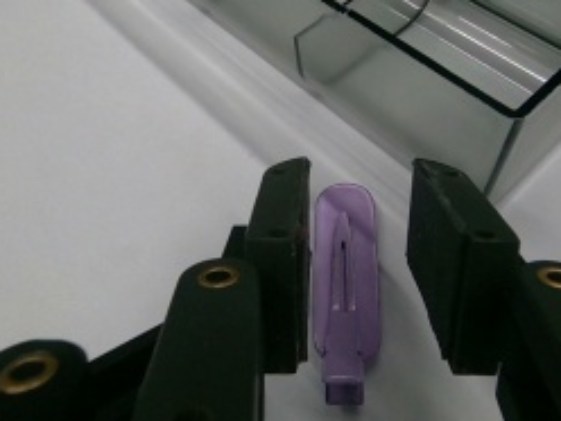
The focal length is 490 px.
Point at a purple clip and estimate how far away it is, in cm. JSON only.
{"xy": [347, 311], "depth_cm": 10.8}
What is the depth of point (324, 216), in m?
0.122
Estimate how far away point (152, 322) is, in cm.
11.6
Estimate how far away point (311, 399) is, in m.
0.105
